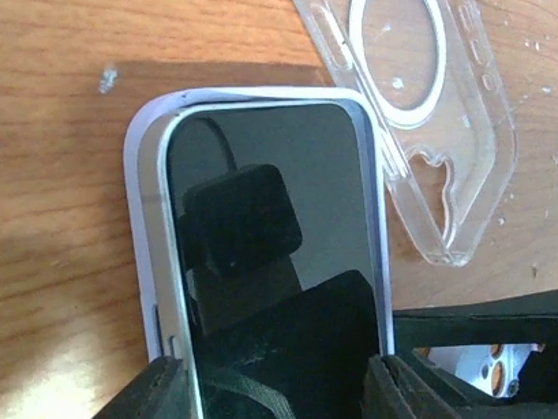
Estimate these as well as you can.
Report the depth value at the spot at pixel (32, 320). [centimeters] 10 centimeters or so.
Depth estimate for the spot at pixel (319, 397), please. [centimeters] 12 centimeters or so.
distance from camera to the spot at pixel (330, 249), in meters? I'd estimate 0.13 meters.
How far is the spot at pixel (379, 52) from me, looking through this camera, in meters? It's about 0.17 meters away.
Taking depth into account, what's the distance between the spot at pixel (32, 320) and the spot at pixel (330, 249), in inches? It's about 3 inches.
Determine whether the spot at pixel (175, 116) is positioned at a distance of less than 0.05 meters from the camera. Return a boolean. false
